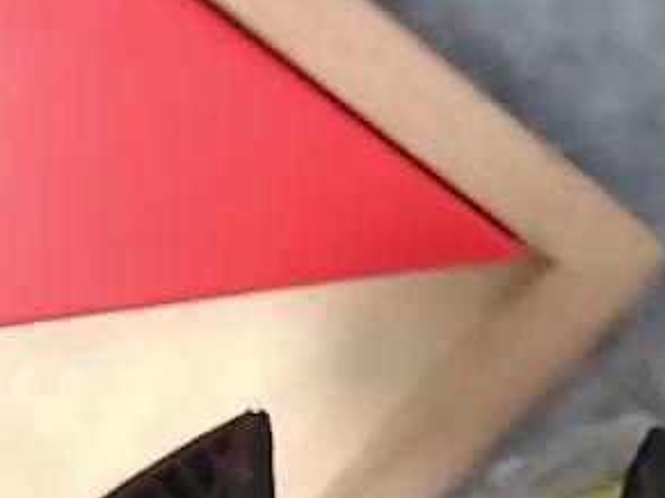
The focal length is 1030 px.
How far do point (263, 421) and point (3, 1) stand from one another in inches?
2.16

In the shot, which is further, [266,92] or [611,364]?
[611,364]

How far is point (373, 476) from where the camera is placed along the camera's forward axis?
5.54 inches

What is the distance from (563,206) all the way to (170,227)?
4.7cm

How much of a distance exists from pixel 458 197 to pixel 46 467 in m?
0.068

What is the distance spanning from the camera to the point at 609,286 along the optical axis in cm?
12.7

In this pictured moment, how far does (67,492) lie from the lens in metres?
0.143

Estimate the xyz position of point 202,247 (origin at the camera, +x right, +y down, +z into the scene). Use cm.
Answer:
(-1.6, 0.0, 12.3)

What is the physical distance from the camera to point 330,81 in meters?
0.117

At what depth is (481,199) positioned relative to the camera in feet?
0.401

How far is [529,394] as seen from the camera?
0.133 m

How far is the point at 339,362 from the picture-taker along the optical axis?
13.7 centimetres

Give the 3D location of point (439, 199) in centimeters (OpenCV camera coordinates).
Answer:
(1.3, -0.6, 12.1)

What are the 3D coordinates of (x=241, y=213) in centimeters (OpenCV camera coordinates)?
(-1.1, -0.4, 12.1)

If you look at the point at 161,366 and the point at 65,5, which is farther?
the point at 161,366

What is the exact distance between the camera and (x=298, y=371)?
0.137m

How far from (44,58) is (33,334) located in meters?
0.039

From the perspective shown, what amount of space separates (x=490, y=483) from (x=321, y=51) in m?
0.066

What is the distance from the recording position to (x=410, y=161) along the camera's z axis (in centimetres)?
12.1

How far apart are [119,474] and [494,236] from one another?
6.2 cm
